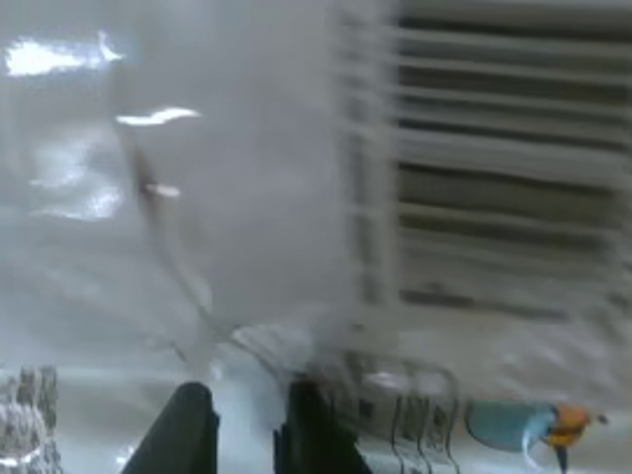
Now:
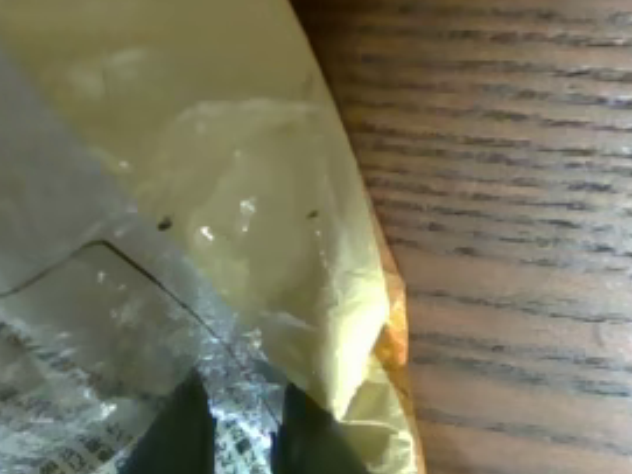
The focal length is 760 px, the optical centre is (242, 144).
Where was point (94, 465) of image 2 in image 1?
out of view
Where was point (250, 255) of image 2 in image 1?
out of view
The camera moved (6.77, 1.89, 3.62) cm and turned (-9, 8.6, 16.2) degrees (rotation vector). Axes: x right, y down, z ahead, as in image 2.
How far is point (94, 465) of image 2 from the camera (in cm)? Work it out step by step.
In image 1: out of view, so can't triangulate
Depth ~ 9.4 cm
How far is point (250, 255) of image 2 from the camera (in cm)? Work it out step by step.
In image 1: out of view, so can't triangulate
Depth ~ 7.5 cm
